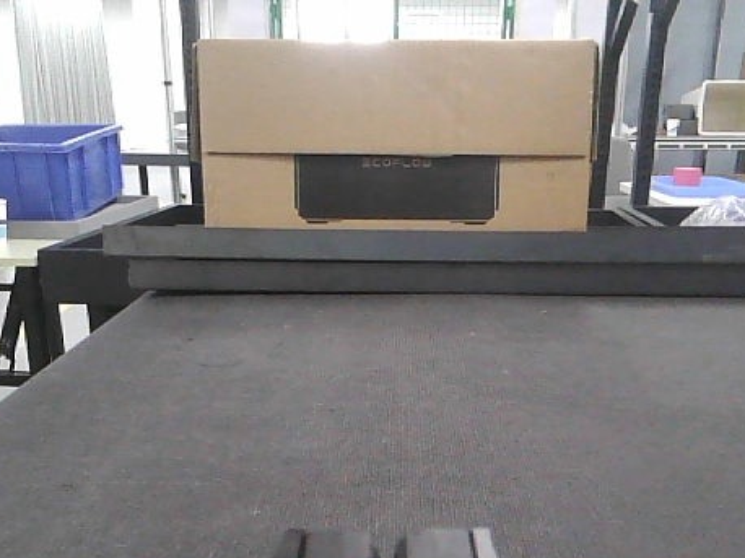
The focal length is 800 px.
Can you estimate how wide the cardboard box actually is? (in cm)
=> 21.6 cm
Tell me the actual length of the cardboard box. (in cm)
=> 46.7 cm
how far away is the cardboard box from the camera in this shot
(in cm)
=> 96.0 cm
